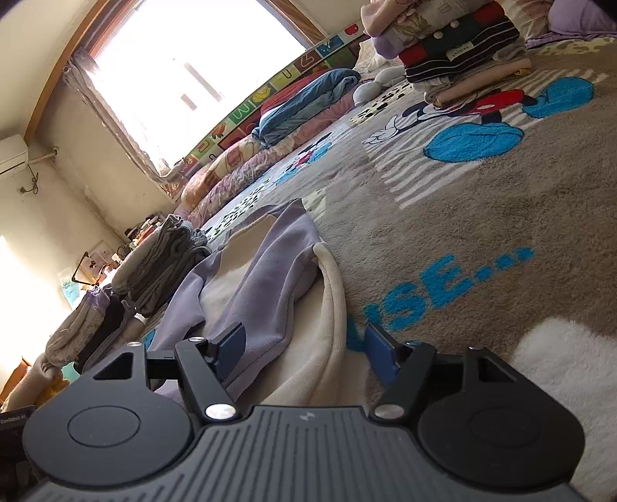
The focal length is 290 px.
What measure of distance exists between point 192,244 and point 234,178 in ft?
2.65

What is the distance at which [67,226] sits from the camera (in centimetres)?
173.1

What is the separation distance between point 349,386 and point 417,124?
14.72 inches

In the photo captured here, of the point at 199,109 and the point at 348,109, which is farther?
the point at 199,109

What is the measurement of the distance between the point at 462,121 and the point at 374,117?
0.37 m

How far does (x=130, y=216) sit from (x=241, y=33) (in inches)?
65.22

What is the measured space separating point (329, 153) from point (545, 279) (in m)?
0.56

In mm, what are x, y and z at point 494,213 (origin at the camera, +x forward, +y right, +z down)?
(140, 111, -28)

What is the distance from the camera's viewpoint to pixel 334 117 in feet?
3.71

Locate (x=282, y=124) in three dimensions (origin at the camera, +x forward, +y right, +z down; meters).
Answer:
(1.226, -0.104, -0.628)

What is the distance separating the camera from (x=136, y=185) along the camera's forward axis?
1.91 m

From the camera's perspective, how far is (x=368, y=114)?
0.64 m

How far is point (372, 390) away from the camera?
0.12m

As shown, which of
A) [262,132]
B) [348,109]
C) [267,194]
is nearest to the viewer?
[267,194]

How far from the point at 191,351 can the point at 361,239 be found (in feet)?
0.57

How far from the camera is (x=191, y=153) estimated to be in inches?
67.15

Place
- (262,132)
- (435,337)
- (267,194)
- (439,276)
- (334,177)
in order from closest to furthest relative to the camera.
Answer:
(435,337)
(439,276)
(334,177)
(267,194)
(262,132)

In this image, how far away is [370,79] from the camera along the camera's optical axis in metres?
1.06

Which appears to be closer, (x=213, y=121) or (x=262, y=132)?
(x=262, y=132)

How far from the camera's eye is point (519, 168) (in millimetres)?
146

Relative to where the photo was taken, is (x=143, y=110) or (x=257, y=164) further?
(x=143, y=110)

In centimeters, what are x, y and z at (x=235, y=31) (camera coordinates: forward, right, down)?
(139.4, -45.6, -149.6)

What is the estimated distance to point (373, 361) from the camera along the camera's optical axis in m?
0.11
